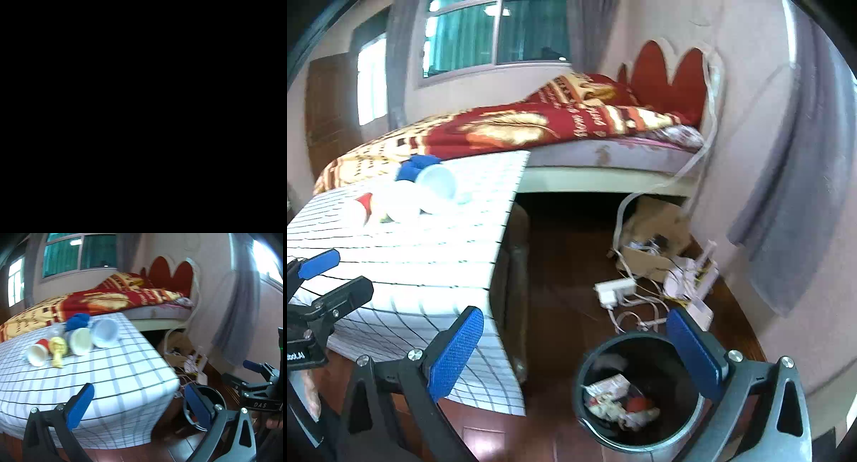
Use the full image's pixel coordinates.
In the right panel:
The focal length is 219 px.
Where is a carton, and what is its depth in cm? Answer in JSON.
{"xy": [607, 385], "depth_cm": 45.7}
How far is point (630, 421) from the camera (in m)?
0.372
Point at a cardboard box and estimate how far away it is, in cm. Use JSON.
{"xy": [654, 230], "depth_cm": 96.4}
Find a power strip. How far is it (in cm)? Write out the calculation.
Position in the image: (614, 287)
Edges: (613, 279), (618, 304)
Size in the image = √((618 − 613)² + (304 − 279)²) = 25 px
Physical size ≈ 8.8 cm
Distance from the camera = focal length × physical size / size in the image = 219 × 8.8 / 25 = 77.1 cm
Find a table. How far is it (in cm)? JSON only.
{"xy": [411, 249], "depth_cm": 24.7}
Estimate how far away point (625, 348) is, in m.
0.402
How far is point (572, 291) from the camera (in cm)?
76.3
